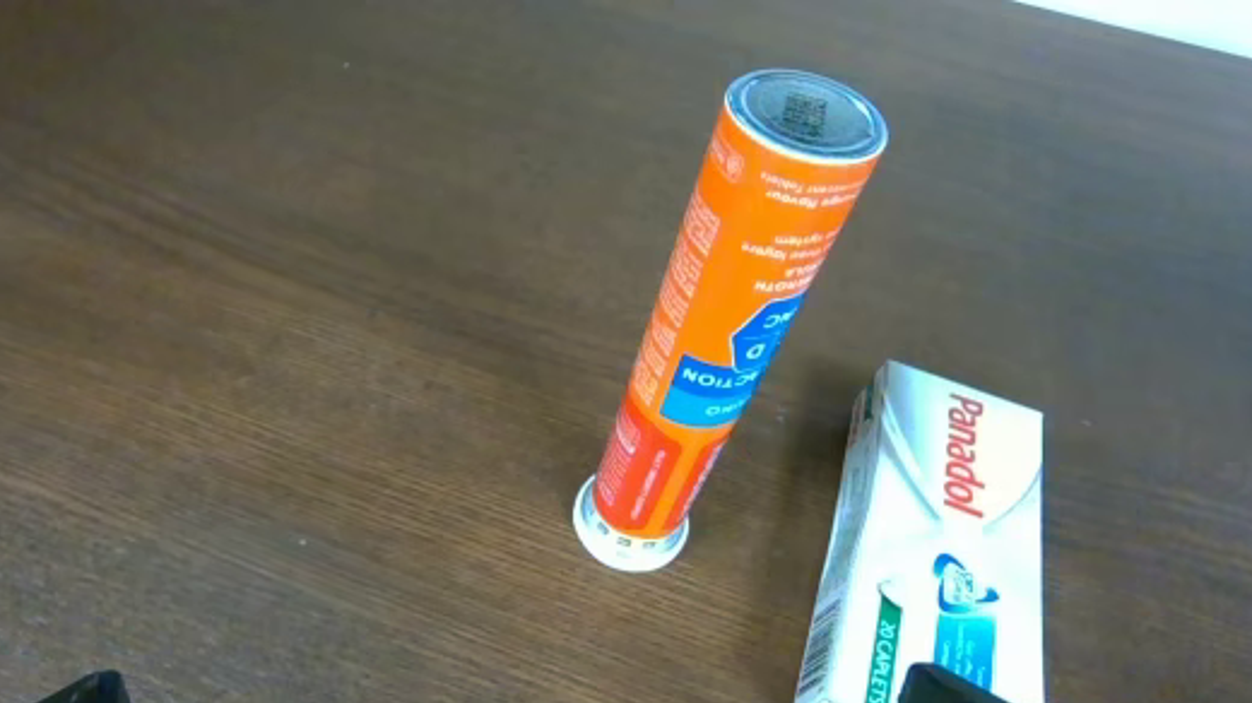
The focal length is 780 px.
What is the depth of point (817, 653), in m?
0.21
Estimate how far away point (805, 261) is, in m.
0.14
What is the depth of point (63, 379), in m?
0.25
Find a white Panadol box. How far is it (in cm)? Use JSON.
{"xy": [930, 586], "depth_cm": 20.6}
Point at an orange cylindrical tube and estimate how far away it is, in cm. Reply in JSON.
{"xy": [800, 133], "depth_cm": 13.0}
